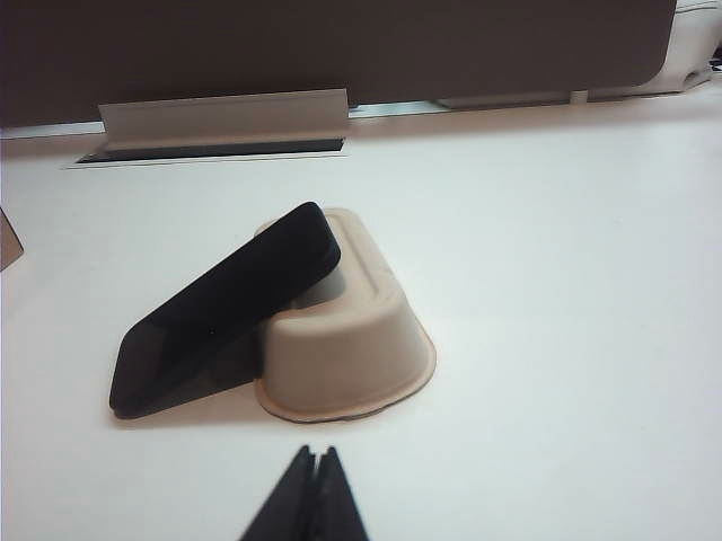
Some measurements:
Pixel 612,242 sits 423 millimetres from the camera.
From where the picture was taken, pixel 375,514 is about 239 millimetres away.
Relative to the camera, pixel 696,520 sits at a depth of 223 millimetres.
